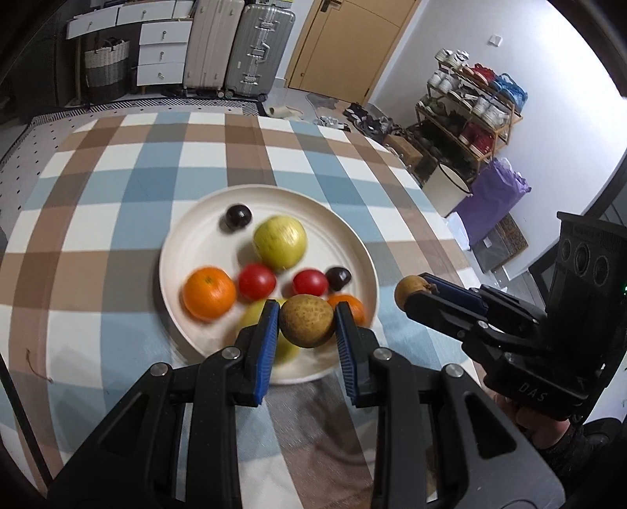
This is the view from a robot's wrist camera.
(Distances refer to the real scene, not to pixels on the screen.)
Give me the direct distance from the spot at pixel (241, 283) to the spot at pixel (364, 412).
6.1 in.

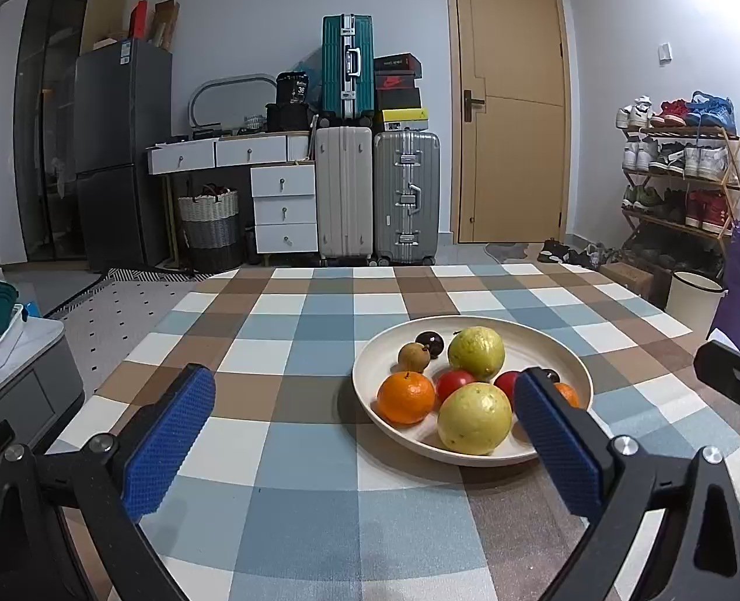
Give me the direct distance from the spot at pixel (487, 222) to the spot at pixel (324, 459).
94.9 in.

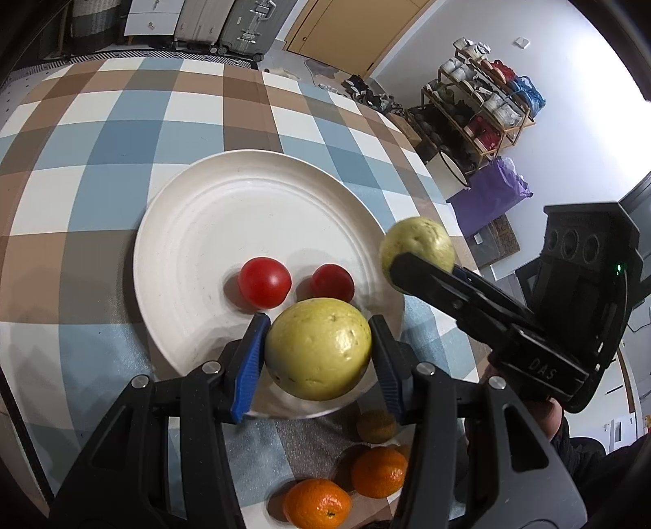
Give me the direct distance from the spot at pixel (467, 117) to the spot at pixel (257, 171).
62.0 in.

